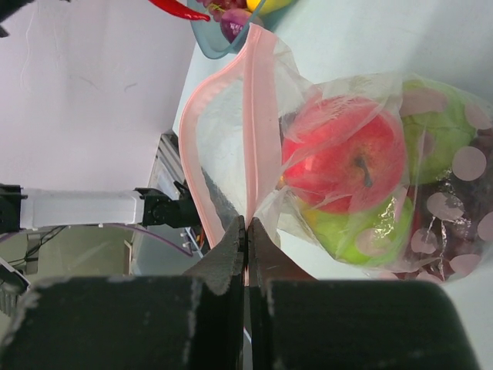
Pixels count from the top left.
aligned with the red apple located at (347, 150) within 30 mm? (yes/no)
Answer:
no
How far should I advance the hand so its fingertips are level with the red apple located at (347, 150)? Use mm. No need to be exact.
Answer:
about 67 mm
